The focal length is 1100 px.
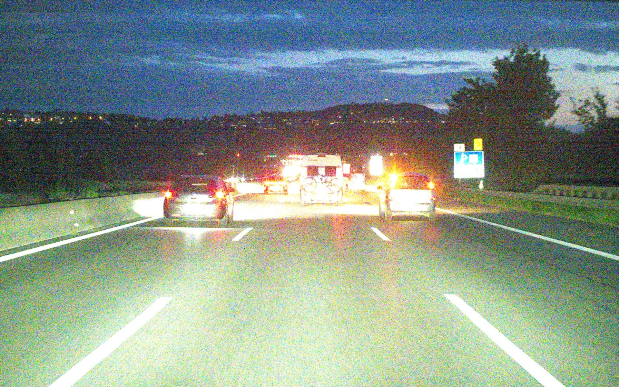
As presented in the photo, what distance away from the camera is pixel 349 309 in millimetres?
12649

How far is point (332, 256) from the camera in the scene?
20.7m

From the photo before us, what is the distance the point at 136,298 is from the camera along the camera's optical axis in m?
13.5

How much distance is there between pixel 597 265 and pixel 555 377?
1116 centimetres

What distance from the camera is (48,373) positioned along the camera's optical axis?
8443mm

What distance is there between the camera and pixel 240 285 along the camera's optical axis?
15.3m

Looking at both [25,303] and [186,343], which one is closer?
[186,343]

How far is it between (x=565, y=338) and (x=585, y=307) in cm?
267

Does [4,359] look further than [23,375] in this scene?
Yes

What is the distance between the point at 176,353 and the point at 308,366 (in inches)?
48.5

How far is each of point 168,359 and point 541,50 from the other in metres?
72.9

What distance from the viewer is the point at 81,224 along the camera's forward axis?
2715cm

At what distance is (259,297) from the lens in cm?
1381

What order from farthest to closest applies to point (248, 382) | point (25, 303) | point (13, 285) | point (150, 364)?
point (13, 285) → point (25, 303) → point (150, 364) → point (248, 382)

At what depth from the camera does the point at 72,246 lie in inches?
893

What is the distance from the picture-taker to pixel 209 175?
100 feet

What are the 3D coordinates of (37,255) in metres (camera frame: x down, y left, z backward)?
(1.18, 4.87, -19.92)

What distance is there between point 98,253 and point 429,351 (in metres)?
12.0

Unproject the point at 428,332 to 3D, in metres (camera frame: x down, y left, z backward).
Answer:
(1.38, -1.19, -10.77)

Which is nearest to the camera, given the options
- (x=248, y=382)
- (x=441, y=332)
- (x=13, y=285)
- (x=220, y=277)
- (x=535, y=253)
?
(x=248, y=382)

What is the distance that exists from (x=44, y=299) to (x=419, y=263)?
7825 millimetres

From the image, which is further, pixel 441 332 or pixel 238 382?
pixel 441 332

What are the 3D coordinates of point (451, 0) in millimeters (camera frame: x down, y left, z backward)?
(-4040, -3096, -23774)
